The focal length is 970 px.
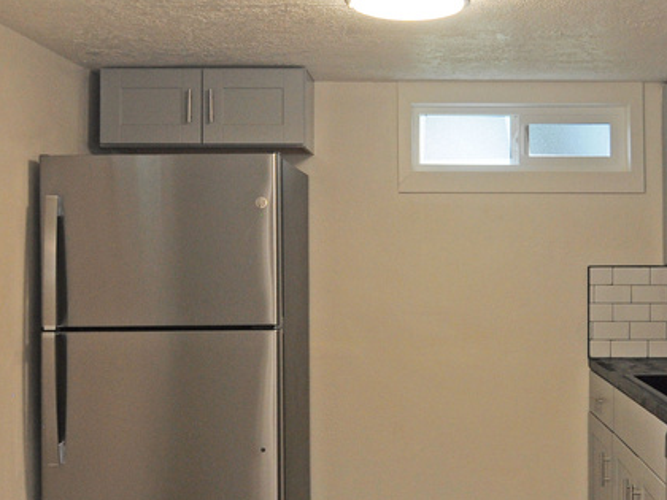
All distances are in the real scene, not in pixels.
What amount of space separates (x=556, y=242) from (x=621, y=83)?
2.50 ft

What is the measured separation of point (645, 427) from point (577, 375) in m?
1.25

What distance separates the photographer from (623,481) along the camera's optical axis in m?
3.42

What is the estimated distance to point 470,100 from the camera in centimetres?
438

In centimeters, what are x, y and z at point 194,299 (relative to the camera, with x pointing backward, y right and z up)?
(-359, -48, -18)

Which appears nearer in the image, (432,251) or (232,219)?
(232,219)

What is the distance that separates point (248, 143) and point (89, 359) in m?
1.13

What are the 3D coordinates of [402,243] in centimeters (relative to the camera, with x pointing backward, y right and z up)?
(-439, 32, 3)

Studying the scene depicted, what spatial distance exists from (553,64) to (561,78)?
0.32m

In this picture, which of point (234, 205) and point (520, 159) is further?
point (520, 159)

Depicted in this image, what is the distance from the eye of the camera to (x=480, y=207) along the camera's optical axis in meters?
4.37

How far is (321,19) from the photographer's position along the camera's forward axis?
10.9 feet

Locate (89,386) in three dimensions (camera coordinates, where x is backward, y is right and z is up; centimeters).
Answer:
(-361, -85, -49)

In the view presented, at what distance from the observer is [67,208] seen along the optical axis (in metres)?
3.64

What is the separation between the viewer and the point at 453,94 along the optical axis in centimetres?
439

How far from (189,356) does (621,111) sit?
7.25 feet

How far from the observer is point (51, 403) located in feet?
11.8

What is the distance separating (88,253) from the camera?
143 inches

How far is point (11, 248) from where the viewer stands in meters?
3.54

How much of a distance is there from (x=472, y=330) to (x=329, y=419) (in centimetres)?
76

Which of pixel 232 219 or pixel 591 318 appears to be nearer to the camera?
pixel 232 219
